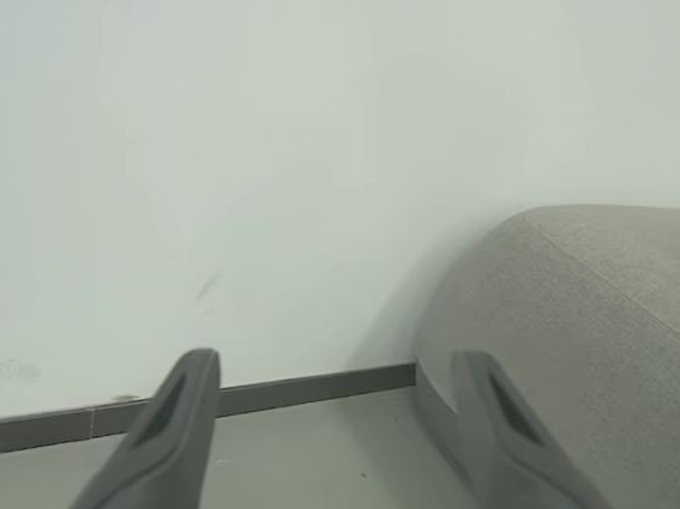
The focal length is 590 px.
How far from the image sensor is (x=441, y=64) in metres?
0.547

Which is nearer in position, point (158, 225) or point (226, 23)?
point (226, 23)

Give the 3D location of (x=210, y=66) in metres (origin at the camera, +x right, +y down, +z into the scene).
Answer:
(-0.097, -0.141, 0.453)

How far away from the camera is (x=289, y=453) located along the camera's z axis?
2.224ft

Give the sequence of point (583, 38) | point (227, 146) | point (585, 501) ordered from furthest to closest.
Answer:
point (583, 38) → point (227, 146) → point (585, 501)

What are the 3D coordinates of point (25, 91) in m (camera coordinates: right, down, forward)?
(-0.213, -0.110, 0.405)

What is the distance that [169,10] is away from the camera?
0.416m

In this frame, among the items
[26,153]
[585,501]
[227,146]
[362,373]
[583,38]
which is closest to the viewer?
[585,501]

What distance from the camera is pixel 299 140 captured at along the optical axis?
0.528 m

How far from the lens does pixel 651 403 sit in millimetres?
473

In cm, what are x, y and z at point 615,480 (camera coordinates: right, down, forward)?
(23.8, 19.6, 49.1)

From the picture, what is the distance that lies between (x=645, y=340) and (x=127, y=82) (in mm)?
461

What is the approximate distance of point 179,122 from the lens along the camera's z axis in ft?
1.538

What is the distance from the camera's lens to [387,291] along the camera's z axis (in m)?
0.709

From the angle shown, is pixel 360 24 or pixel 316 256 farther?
pixel 316 256

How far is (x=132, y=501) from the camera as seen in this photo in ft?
0.237

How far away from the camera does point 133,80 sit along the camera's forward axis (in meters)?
0.433

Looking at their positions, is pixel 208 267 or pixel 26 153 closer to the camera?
pixel 26 153

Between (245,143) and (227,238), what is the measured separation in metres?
0.098

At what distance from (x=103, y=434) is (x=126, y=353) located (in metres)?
0.107

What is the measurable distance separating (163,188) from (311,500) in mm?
371

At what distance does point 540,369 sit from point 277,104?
1.128 ft

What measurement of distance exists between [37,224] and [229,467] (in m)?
0.330
